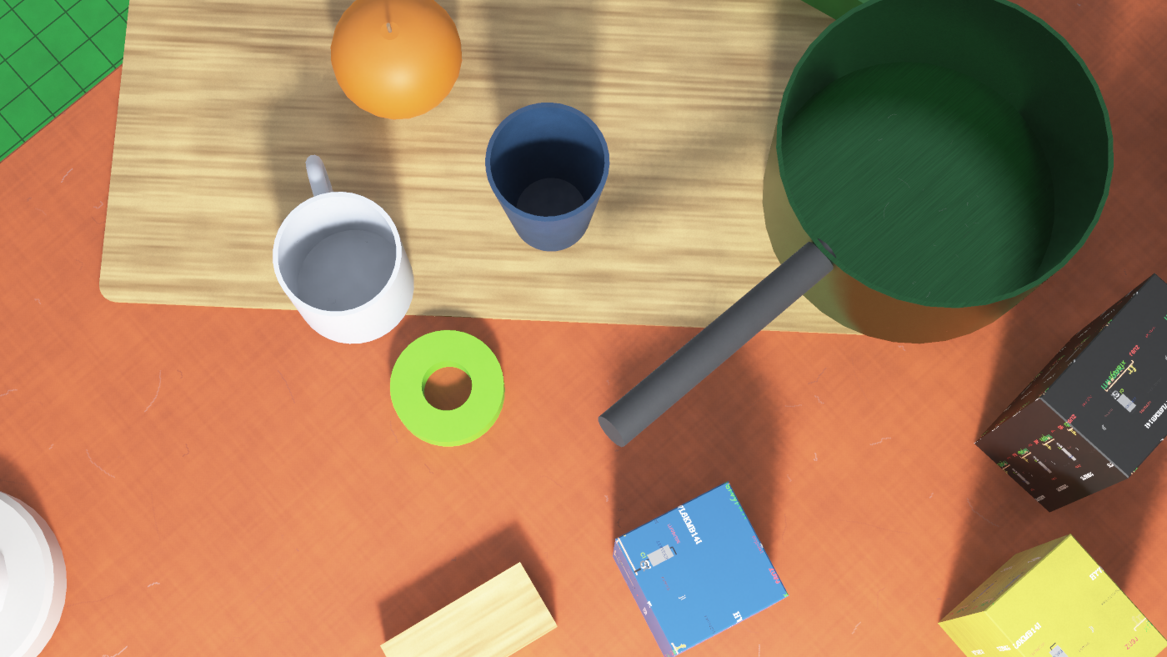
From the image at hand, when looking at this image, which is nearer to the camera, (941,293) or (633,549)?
(633,549)

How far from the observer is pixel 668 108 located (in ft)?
3.829

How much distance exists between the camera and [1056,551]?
0.975 meters

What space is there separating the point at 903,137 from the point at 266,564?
19.54 inches

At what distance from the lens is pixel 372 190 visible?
3.791 ft

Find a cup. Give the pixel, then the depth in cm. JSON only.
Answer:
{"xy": [548, 173], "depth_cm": 114.5}

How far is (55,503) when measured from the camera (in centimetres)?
111.4

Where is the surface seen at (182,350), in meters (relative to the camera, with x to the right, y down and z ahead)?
(-0.259, 0.014, 1.135)

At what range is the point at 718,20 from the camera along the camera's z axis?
118.0 cm

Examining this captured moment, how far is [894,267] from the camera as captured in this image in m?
1.139

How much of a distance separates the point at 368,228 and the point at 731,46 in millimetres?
271

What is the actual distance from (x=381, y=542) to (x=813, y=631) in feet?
0.908

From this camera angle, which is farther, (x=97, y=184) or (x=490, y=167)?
(x=97, y=184)

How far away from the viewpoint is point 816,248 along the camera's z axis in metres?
1.029

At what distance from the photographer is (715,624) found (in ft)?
3.219

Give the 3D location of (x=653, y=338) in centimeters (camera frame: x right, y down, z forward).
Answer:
(4.5, 0.7, 113.6)

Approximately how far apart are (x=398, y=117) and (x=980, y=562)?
0.465 meters

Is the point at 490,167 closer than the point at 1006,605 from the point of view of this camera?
No
